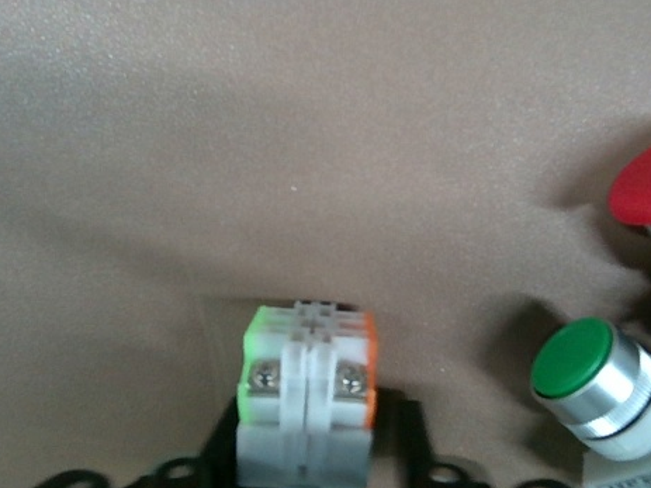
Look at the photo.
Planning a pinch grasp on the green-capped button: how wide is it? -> 2.4 cm
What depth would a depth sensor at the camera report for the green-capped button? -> 13.3 cm
